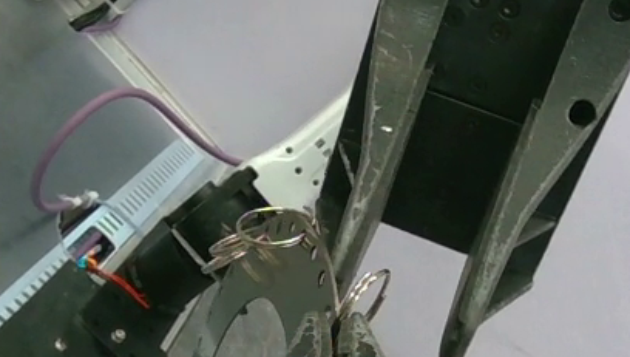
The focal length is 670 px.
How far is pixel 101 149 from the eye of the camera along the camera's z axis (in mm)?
683

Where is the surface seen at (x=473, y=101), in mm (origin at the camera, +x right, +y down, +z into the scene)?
(52, -25, 220)

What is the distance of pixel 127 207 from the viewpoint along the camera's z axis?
0.66m

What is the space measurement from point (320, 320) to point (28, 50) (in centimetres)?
64.2

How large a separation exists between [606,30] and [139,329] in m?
0.46

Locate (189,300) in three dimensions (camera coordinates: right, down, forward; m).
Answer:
(-0.111, 0.109, 0.592)

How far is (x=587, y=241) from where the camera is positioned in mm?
848

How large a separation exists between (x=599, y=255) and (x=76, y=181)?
64.2 centimetres

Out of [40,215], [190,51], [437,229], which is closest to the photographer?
[437,229]

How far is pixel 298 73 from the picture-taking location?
0.83 m

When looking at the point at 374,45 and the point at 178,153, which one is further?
the point at 178,153

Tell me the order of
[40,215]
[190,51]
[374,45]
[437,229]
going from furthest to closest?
[190,51], [40,215], [437,229], [374,45]

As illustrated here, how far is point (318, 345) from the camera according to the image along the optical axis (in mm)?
117

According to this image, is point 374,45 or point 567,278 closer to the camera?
point 374,45

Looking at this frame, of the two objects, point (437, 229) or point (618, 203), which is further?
point (618, 203)

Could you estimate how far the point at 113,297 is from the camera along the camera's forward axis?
21.79 inches

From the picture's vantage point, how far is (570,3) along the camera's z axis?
204mm

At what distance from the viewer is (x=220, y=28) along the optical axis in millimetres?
828

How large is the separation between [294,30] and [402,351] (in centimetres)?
47.5

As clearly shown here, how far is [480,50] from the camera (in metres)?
0.21

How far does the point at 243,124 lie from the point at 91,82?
7.75 inches

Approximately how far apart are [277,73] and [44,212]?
360 mm

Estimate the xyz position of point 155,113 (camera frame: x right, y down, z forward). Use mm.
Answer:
(-188, -75, 812)
